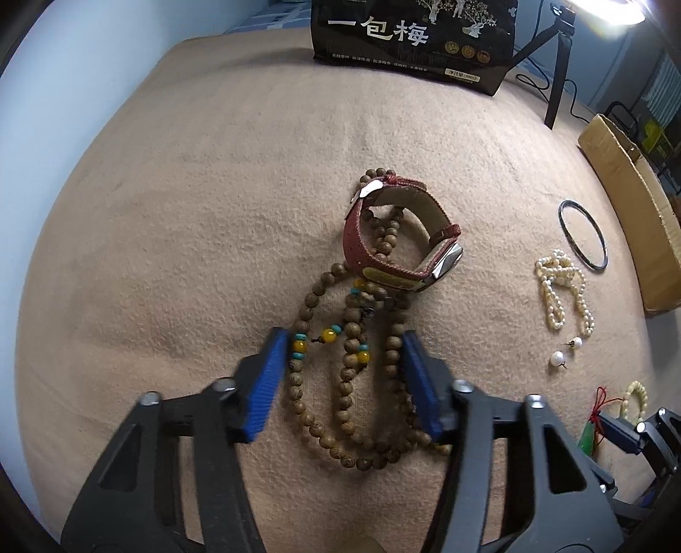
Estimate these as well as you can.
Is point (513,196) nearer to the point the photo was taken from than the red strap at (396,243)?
No

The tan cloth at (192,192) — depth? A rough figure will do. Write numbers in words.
One hundred forty-seven millimetres

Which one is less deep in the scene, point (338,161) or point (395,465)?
Point (395,465)

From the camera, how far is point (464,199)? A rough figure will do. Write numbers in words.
One hundred fifty-four millimetres

